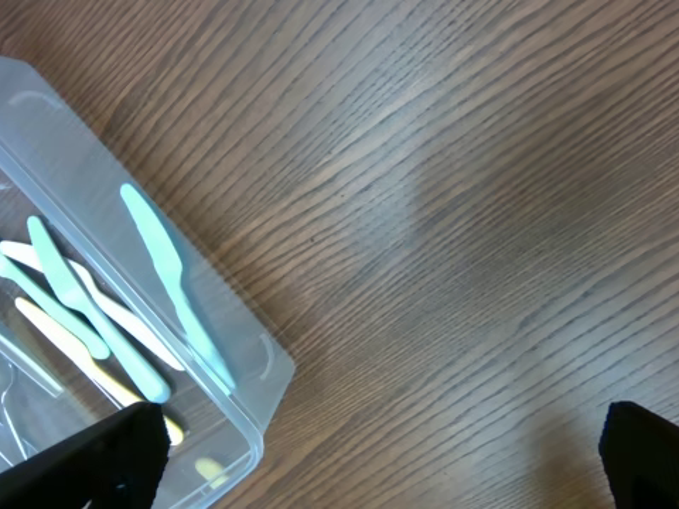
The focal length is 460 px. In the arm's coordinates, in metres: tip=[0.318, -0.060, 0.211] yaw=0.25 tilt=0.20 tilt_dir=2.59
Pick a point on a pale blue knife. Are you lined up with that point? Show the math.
Pale blue knife: pixel (160, 246)
Spot straight below the gripper: (425, 213)
Error right in the picture ≈ -0.188 m
Error up in the picture ≈ -0.030 m
Picture right, in the arm's axes = (cos(yaw), sin(yaw)) = (cos(0.25), sin(0.25)) = (0.969, 0.247)
Picture up, in the arm's axes = (-sin(yaw), cos(yaw)) = (-0.247, 0.969)
Move = error right × picture right + error up × picture up = -0.188 × (0.969, 0.247) + (-0.030) × (-0.247, 0.969) = (-0.175, -0.076) m
Goal = tip + move = (0.318, -0.060) + (-0.175, -0.076) = (0.143, -0.136) m
Distance to move = √((-0.175)² + (-0.076)²) = 0.191 m
Lined up (within 0.02 m)? 0.191 ≥ 0.02, so no
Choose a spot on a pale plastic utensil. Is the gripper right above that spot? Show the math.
Pale plastic utensil: pixel (19, 252)
Spot straight below the gripper: (425, 213)
Error right in the picture ≈ -0.314 m
Error up in the picture ≈ -0.043 m
Picture right, in the arm's axes = (cos(yaw), sin(yaw)) = (cos(0.25), sin(0.25)) = (0.969, 0.247)
Picture up, in the arm's axes = (-sin(yaw), cos(yaw)) = (-0.247, 0.969)
Move = error right × picture right + error up × picture up = -0.314 × (0.969, 0.247) + (-0.043) × (-0.247, 0.969) = (-0.294, -0.119) m
Goal = tip + move = (0.318, -0.060) + (-0.294, -0.119) = (0.024, -0.179) m
Distance to move = √((-0.294)² + (-0.119)²) = 0.317 m
Lined up (within 0.02 m)? 0.317 ≥ 0.02, so no
